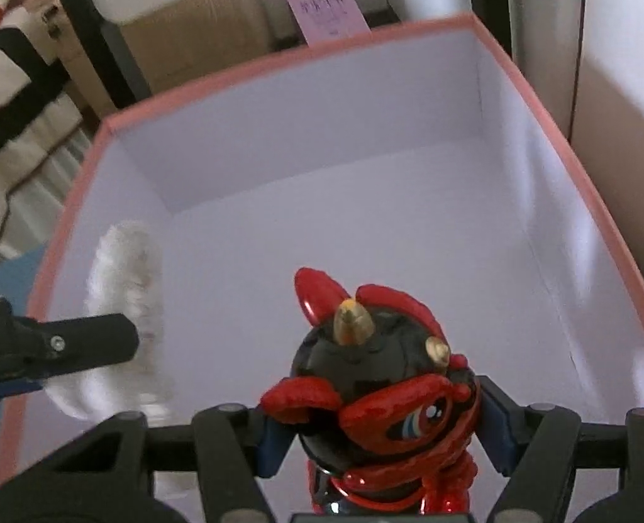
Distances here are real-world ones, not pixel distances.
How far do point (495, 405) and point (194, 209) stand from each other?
0.368m

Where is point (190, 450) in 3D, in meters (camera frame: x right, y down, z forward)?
(-0.027, 0.037, 0.086)

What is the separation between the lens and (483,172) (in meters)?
0.346

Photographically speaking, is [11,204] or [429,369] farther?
[11,204]

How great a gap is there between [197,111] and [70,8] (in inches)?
5.74

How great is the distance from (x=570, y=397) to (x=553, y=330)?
45 mm

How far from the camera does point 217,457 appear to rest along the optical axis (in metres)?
0.076

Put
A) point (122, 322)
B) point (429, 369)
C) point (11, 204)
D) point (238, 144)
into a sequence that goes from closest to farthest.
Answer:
point (429, 369)
point (122, 322)
point (238, 144)
point (11, 204)

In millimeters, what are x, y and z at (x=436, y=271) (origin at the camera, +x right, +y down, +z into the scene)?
(77, 7, 308)

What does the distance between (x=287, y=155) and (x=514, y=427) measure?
0.336 metres

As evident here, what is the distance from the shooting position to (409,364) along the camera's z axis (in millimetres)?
108

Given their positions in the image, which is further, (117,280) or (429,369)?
(117,280)

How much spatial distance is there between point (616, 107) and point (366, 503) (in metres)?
0.286

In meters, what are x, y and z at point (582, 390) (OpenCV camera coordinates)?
(0.147, 0.073, 0.228)

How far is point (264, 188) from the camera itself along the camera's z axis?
412 millimetres

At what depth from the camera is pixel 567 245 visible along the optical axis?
0.226 m

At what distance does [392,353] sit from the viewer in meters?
0.111

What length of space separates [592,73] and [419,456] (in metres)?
0.292

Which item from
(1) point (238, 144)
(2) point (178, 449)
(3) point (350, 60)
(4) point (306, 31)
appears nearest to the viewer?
(2) point (178, 449)

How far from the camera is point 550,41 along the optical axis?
0.299m

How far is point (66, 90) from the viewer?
90.5 centimetres

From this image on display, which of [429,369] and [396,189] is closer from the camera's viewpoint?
[429,369]

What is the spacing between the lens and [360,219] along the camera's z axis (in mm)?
357
